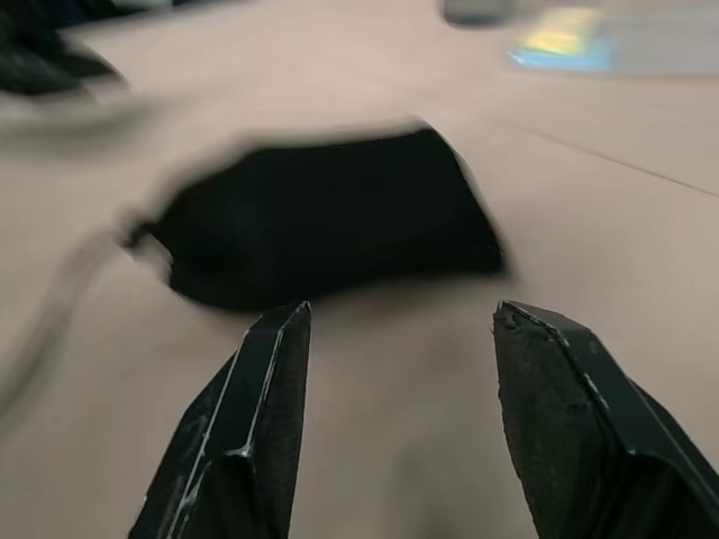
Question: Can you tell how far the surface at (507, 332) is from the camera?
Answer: 9.3 centimeters

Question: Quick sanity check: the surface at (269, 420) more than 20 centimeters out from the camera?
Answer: No

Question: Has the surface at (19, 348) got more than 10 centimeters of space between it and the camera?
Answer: Yes

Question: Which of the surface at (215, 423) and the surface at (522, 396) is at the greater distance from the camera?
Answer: The surface at (522, 396)

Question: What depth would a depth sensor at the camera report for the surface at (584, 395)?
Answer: 6.3 centimeters

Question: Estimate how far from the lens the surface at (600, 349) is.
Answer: 7.0 centimeters

